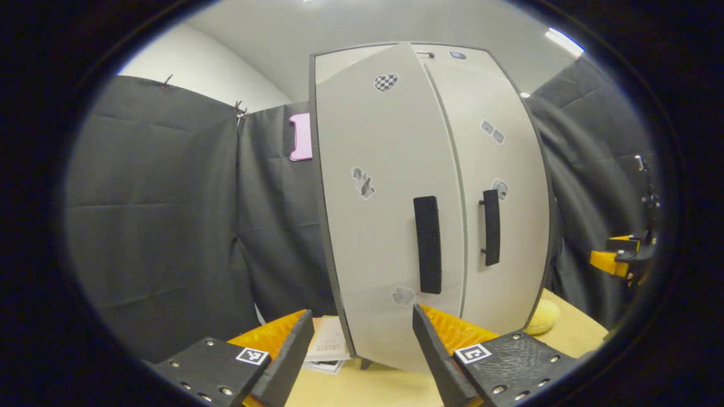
Work out how far pixel (449, 347) is from the camera's viewpoint.
71 mm

From the camera's point of view, is pixel (291, 268) more than 600 mm away? Write 1 for yes and 0 for no.
1

What's the depth of pixel (237, 273) in this frame?
835 mm

